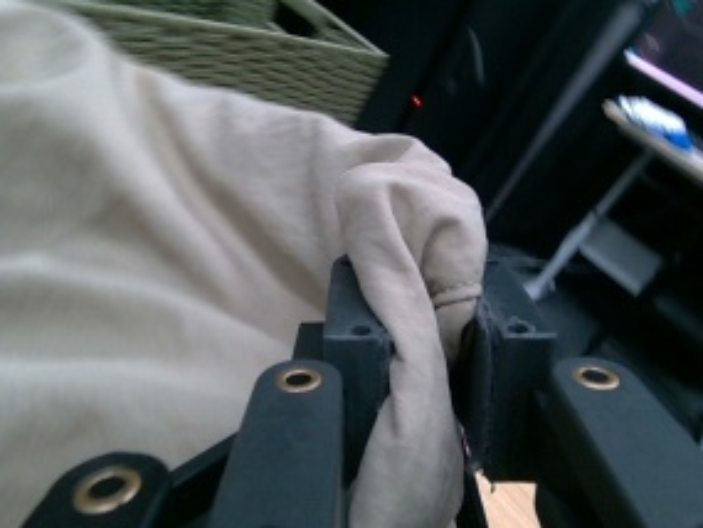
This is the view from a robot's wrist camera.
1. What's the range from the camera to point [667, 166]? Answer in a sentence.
I'd say 1.7 metres.
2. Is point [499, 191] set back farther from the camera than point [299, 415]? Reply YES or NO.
YES
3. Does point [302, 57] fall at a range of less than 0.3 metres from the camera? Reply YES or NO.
NO
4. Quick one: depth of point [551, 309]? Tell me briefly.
2.0 metres, roughly.
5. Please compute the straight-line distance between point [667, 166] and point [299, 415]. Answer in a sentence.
That's roughly 2.0 metres.
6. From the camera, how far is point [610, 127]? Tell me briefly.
About 1.8 metres from the camera.
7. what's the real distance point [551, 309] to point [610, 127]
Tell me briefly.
Approximately 0.7 metres.
